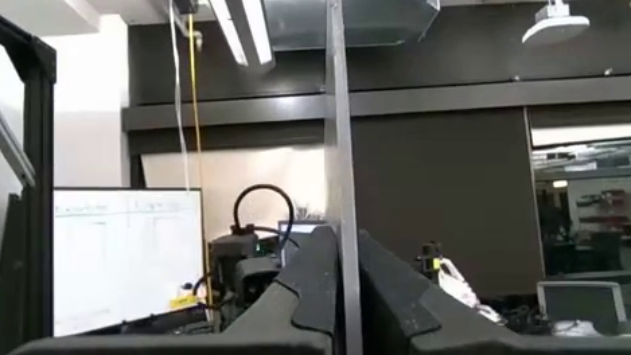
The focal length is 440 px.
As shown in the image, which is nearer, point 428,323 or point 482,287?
point 428,323

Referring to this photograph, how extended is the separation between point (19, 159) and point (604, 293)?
3.084 meters

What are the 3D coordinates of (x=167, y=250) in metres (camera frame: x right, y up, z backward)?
(-0.982, -0.484, -2.839)

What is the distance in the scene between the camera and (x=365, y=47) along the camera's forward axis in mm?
3349

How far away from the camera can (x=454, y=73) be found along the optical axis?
3.304 meters

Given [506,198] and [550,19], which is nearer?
[550,19]

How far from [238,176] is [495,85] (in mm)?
2054

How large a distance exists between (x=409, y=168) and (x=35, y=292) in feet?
9.385

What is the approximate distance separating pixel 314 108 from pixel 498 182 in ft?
4.818

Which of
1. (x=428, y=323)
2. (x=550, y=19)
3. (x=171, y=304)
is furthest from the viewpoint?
(x=171, y=304)

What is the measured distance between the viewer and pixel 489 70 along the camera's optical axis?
3.302m

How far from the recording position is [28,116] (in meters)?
0.678

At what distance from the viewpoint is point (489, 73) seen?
3.299 meters

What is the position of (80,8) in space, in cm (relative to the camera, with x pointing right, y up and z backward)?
(-169.5, 121.4, -300.8)

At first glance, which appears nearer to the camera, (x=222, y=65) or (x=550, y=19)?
(x=550, y=19)

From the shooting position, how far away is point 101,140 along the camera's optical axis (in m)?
3.206

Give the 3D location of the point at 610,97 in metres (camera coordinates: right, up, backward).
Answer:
(2.177, 0.594, -3.252)

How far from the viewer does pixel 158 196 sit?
9.329 ft

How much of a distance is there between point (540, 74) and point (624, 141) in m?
0.849

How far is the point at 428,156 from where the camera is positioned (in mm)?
3272

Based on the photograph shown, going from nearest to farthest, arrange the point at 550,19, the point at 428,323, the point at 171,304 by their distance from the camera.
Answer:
the point at 428,323 < the point at 550,19 < the point at 171,304

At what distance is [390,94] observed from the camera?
10.833ft

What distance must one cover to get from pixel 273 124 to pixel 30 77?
2661 millimetres
